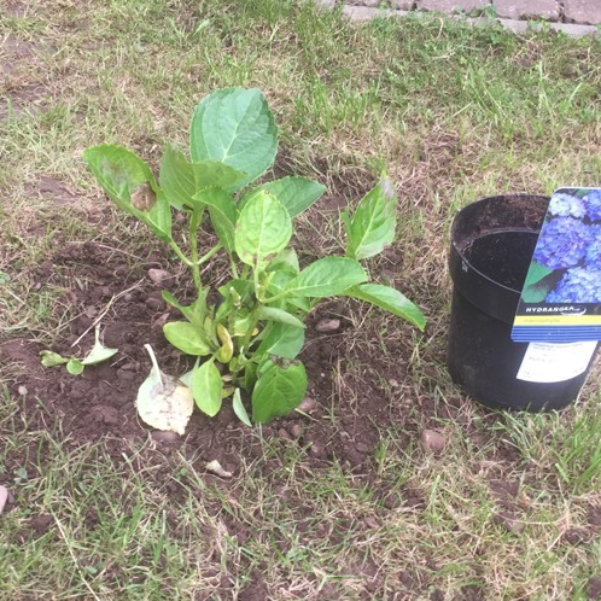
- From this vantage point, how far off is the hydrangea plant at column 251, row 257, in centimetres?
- about 110 centimetres
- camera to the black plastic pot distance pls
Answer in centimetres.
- about 112 centimetres
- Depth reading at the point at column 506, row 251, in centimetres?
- about 124 centimetres
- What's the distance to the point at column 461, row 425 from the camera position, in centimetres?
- about 122 centimetres
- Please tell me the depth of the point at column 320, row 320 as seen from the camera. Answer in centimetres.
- about 130 centimetres
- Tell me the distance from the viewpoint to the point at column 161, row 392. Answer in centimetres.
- about 120 centimetres
